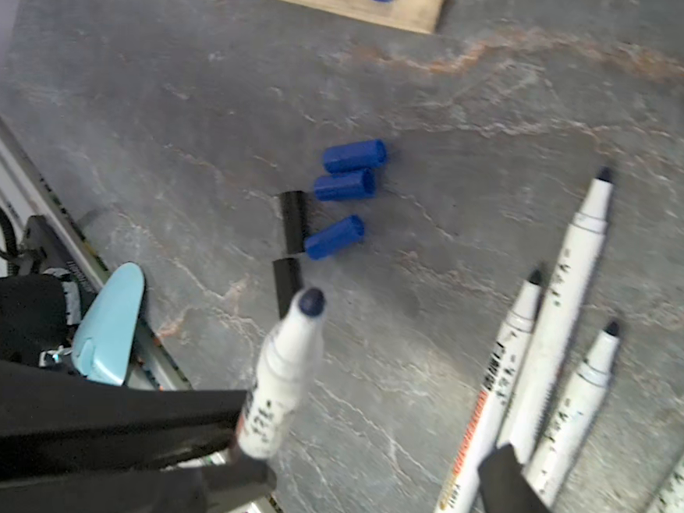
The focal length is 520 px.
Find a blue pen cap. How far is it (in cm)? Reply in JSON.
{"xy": [342, 231], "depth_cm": 28.1}
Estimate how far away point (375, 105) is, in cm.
28.4
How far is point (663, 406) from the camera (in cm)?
20.2
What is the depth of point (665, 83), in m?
0.204
